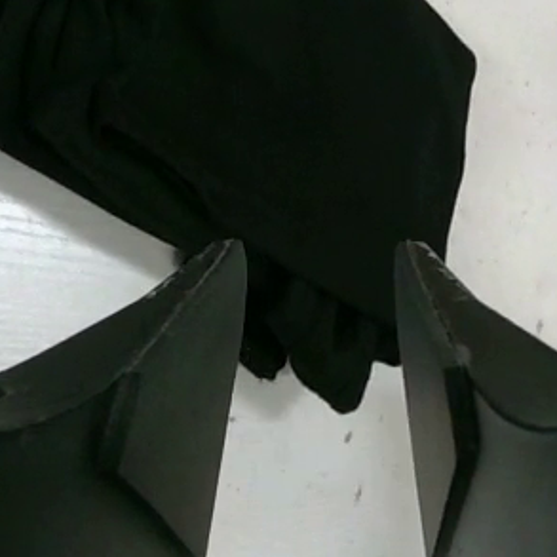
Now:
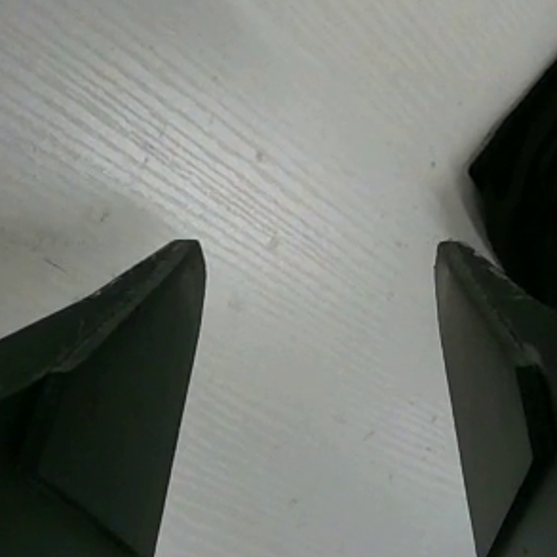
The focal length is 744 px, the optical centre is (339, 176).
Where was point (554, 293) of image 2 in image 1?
[106, 185]
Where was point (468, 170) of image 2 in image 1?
out of view
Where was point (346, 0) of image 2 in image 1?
out of view
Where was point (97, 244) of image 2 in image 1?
out of view
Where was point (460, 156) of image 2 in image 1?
out of view
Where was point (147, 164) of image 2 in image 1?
out of view
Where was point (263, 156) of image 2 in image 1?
out of view
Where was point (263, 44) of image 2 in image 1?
out of view
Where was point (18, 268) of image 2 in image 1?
out of view
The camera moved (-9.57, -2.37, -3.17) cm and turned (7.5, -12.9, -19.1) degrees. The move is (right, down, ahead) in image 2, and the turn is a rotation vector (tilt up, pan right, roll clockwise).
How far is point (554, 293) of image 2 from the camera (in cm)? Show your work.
Match in image 1: (106, 185)
Lens distortion: small
Without the rotation = (106, 185) rotated by (-7.5, 12.9, 19.1) degrees = (271, 232)
Shift in x = 271 − 554 = -283 px
Pixels from centre = 271 − 339 = -68 px
Depth = (focal length × move right − pixels from centre × move ahead) / shift = (744 × (-9.57) − (-68) × (-3.17)) / (-283) = (-7120.08 − 215.56) / (-283) = -7335.64 / (-283) = 25.9 cm
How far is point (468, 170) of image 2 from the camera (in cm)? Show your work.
Match in image 1: out of view, so can't triangulate
Depth by eye ≈ 25.7 cm
